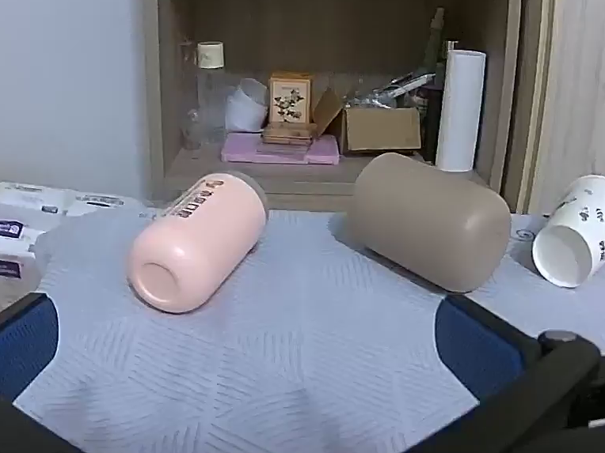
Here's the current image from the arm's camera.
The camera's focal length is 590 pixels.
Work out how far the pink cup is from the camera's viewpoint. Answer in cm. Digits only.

35.4

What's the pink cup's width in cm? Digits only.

5.9

